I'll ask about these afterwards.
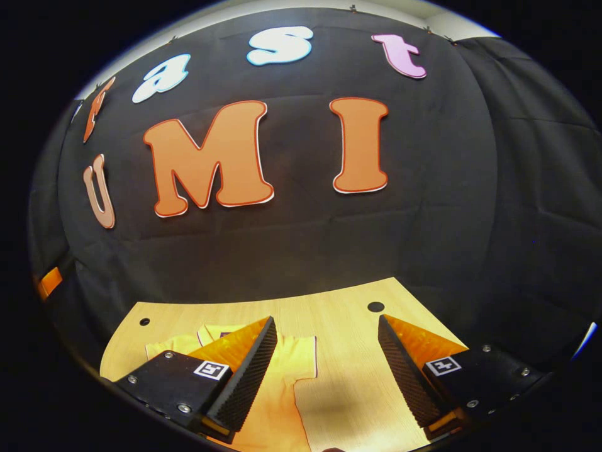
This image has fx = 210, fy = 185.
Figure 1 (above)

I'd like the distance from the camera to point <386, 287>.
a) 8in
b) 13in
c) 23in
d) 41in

c

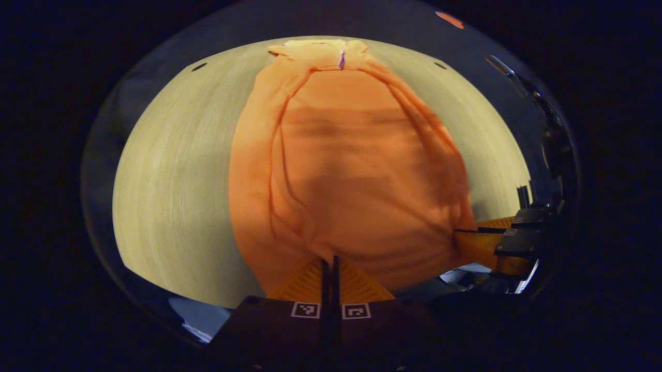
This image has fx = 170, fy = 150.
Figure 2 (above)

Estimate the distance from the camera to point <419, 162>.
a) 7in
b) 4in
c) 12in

a

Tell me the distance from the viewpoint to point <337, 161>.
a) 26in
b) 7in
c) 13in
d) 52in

b

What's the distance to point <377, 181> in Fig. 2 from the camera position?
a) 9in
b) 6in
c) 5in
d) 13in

b

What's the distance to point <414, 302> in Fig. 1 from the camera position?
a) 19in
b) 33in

a

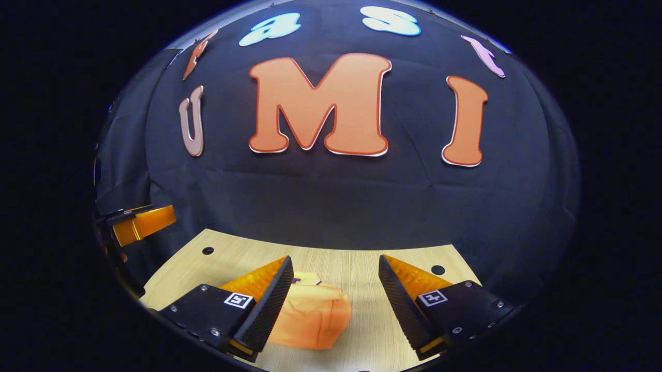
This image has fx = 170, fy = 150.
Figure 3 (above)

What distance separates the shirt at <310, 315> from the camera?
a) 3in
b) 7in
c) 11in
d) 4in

c

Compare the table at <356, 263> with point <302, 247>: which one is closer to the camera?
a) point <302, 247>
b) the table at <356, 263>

b

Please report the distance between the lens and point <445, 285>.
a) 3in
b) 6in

a

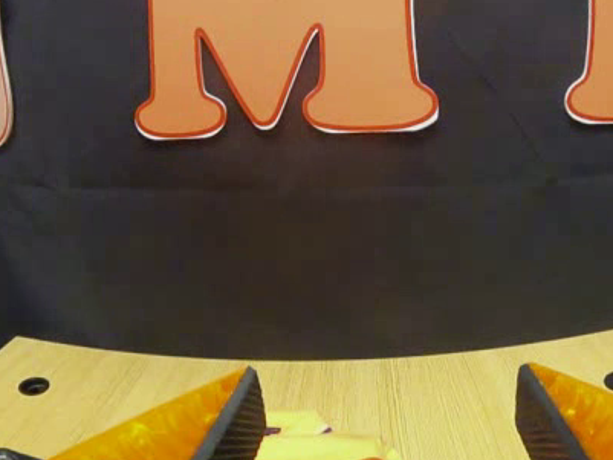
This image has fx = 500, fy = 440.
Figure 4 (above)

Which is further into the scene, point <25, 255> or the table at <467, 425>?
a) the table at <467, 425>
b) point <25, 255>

b

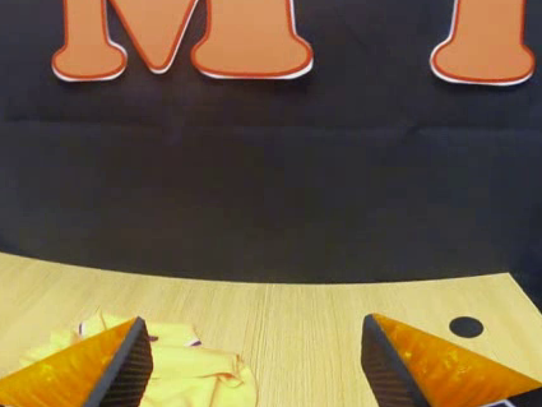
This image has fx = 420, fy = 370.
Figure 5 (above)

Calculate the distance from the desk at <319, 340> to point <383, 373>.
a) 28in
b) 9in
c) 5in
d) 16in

d

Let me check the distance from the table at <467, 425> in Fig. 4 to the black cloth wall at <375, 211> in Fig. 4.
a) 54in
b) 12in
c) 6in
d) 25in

b

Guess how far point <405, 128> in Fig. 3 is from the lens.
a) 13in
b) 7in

a

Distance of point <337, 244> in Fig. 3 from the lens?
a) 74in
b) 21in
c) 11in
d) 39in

b

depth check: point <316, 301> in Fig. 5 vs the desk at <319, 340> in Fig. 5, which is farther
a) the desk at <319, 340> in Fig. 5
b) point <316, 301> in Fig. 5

b

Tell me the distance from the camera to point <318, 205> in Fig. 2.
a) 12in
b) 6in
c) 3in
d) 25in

b

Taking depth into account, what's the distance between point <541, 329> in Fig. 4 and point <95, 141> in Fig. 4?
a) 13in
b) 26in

b

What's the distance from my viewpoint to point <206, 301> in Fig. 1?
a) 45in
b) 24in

b

